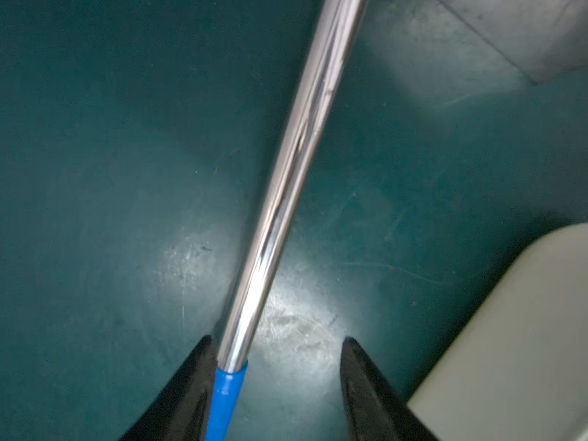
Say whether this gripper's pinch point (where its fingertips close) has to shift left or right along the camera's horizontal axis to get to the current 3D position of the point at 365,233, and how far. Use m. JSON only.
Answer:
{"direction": "right", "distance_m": 0.053}

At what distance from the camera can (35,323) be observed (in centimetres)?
15.7

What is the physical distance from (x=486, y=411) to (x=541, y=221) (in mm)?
118

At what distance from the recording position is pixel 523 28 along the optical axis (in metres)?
0.144

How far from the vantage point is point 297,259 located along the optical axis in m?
0.165

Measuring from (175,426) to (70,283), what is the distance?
149mm

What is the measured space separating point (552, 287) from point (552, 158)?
78mm

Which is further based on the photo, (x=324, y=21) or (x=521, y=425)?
(x=521, y=425)

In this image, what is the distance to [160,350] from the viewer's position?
17.2 centimetres

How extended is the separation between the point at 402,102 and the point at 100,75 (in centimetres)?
17.1

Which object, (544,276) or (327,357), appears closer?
(544,276)

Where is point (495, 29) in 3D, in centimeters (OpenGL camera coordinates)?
(11.2, 10.0, -14.3)

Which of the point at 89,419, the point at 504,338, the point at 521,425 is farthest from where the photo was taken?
the point at 89,419

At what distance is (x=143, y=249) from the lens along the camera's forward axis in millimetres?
152

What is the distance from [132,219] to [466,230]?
0.216 metres

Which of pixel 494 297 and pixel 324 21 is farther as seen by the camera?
pixel 494 297

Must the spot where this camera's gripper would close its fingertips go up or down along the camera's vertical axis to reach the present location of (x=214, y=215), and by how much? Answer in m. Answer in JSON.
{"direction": "up", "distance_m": 0.051}

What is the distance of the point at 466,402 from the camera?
160 millimetres

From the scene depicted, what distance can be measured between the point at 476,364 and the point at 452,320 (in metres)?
0.031

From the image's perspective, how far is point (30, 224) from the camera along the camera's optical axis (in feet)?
0.461

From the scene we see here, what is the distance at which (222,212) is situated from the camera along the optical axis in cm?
15.1

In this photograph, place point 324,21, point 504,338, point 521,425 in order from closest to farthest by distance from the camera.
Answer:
point 324,21, point 521,425, point 504,338

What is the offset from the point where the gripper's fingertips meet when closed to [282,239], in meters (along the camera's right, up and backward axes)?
(-0.001, 0.038, -0.042)

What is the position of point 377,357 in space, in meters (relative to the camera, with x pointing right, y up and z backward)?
(0.061, -0.096, -0.192)

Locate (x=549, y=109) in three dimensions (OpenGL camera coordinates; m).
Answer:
(0.154, 0.063, -0.158)

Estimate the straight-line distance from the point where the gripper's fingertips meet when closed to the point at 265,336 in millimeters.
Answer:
88

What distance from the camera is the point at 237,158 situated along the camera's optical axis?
144 mm
